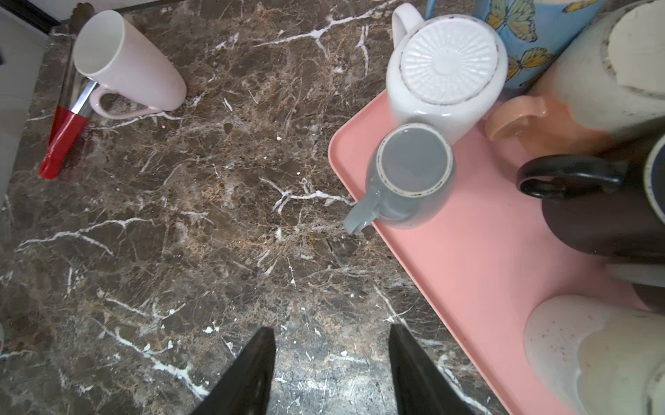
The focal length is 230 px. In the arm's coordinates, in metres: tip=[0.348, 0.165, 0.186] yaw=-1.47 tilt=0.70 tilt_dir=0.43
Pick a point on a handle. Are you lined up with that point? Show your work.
Handle: at (601, 172)
Spot straight below the gripper: (370, 283)
Gap right in the image ≈ 0.164 m
Gap up in the image ≈ 0.081 m
Image right, in the arm's axes = (cos(yaw), sin(yaw)) = (cos(-1.47), sin(-1.47)) = (0.101, -0.995)
Image up, in the arm's axes = (-sin(yaw), cos(yaw)) = (0.995, 0.101)
Move = gap right × image right + gap up × image up = 0.164 × (0.101, -0.995) + 0.081 × (0.995, 0.101) = (0.097, -0.155) m
Goal = tip + move = (0.348, 0.165) + (0.097, -0.155) = (0.445, 0.010) m
Distance to move = √(0.097² + (-0.155)²) = 0.183 m
Lined up (within 0.02 m)? 0.183 ≥ 0.02, so no
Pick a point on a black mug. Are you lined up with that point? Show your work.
Black mug: at (601, 195)
Spot straight below the gripper: (370, 283)
Gap right in the image ≈ 0.175 m
Gap up in the image ≈ 0.070 m
Image right, in the arm's axes = (cos(yaw), sin(yaw)) = (cos(-1.47), sin(-1.47)) = (0.101, -0.995)
Image up, in the arm's axes = (-sin(yaw), cos(yaw)) = (0.995, 0.101)
Move = gap right × image right + gap up × image up = 0.175 × (0.101, -0.995) + 0.070 × (0.995, 0.101) = (0.087, -0.167) m
Goal = tip + move = (0.348, 0.165) + (0.087, -0.167) = (0.435, -0.002) m
Distance to move = √(0.087² + (-0.167)²) = 0.188 m
Lined up (within 0.02 m)? 0.188 ≥ 0.02, so no
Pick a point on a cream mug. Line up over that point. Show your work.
Cream mug: at (449, 59)
Spot straight below the gripper: (370, 283)
Gap right in the image ≈ 0.077 m
Gap up in the image ≈ 0.173 m
Image right, in the arm's axes = (cos(yaw), sin(yaw)) = (cos(-1.47), sin(-1.47)) = (0.101, -0.995)
Image up, in the arm's axes = (-sin(yaw), cos(yaw)) = (0.995, 0.101)
Move = gap right × image right + gap up × image up = 0.077 × (0.101, -0.995) + 0.173 × (0.995, 0.101) = (0.180, -0.059) m
Goal = tip + move = (0.348, 0.165) + (0.180, -0.059) = (0.528, 0.106) m
Distance to move = √(0.180² + (-0.059)²) = 0.189 m
Lined up to begin with (within 0.02 m)? 0.189 ≥ 0.02, so no
